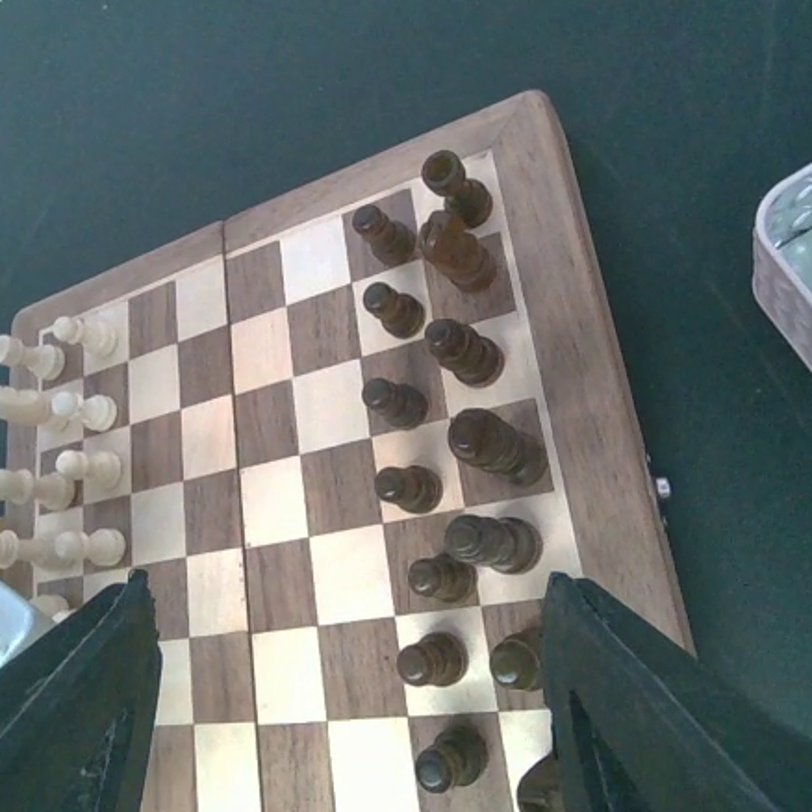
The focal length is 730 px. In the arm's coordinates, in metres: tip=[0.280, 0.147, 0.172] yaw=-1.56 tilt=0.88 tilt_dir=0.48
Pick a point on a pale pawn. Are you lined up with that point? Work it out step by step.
Pale pawn: pixel (8, 353)
Going straight down, the gripper lands at: (592, 606)
Error right in the image ≈ -0.235 m
Error up in the image ≈ 0.109 m
Image right, in the arm's axes = (cos(yaw), sin(yaw)) = (cos(-1.56), sin(-1.56)) = (0.011, -1.000)
Image up, in the arm's axes = (-sin(yaw), cos(yaw)) = (1.000, 0.011)
Move = error right × image right + error up × image up = -0.235 × (0.011, -1.000) + 0.109 × (1.000, 0.011) = (0.106, 0.236) m
Goal = tip + move = (0.280, 0.147) + (0.106, 0.236) = (0.386, 0.383) m
Length of the move = √(0.106² + 0.236²) = 0.259 m
Lined up (within 0.02 m)? 0.259 ≥ 0.02, so no
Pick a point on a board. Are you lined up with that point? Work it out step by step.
Board: pixel (247, 440)
Going straight down, the gripper lands at: (592, 606)
Error right in the image ≈ -0.120 m
Error up in the image ≈ 0.062 m
Image right, in the arm's axes = (cos(yaw), sin(yaw)) = (cos(-1.56), sin(-1.56)) = (0.011, -1.000)
Image up, in the arm's axes = (-sin(yaw), cos(yaw)) = (1.000, 0.011)
Move = error right × image right + error up × image up = -0.120 × (0.011, -1.000) + 0.062 × (1.000, 0.011) = (0.061, 0.121) m
Goal = tip + move = (0.280, 0.147) + (0.061, 0.121) = (0.341, 0.268) m
Length of the move = √(0.061² + 0.121²) = 0.136 m
Lined up (within 0.02 m)? 0.136 ≥ 0.02, so no
